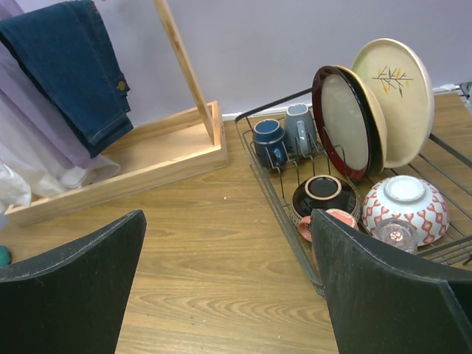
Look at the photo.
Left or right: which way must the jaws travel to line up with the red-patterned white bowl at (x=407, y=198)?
Right
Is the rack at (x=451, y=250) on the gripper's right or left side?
Right
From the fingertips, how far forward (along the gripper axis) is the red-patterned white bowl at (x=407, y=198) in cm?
14.5 cm
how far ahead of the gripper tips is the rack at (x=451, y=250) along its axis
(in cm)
9.7 cm
